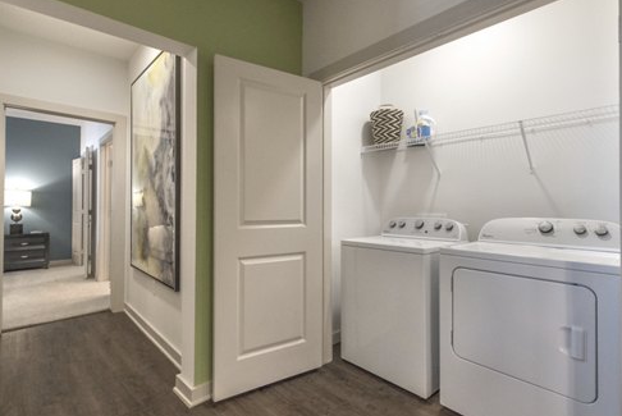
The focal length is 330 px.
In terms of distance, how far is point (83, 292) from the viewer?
381 cm

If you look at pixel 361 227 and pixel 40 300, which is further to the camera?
pixel 40 300

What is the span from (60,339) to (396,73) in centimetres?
349

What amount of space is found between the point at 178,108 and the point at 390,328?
198cm

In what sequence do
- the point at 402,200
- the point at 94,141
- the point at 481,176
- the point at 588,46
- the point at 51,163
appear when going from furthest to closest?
the point at 51,163 → the point at 94,141 → the point at 402,200 → the point at 481,176 → the point at 588,46

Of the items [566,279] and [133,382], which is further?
[133,382]

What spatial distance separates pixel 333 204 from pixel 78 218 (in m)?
4.85

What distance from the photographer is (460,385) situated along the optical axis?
66.2 inches

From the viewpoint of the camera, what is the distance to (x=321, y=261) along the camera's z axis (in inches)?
85.5

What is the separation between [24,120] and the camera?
17.3 feet

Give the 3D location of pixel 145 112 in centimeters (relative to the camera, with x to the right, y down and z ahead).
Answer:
(-145, -83, 277)

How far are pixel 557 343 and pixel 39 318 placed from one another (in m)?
3.92

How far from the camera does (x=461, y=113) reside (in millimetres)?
2407

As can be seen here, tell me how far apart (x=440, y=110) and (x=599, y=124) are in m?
0.92

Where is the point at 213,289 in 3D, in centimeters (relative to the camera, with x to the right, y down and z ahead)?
(-54, 45, 176)

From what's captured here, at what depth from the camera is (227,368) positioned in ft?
5.73

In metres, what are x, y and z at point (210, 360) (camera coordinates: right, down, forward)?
(-0.56, 0.85, 1.78)

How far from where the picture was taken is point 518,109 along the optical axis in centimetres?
215

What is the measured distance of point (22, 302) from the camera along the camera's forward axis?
3.34 metres

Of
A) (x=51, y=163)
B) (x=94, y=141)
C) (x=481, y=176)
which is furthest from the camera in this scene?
(x=51, y=163)

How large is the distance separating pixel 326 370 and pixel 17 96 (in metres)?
3.30

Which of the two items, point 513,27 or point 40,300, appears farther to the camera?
point 40,300

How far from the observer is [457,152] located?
95.3 inches
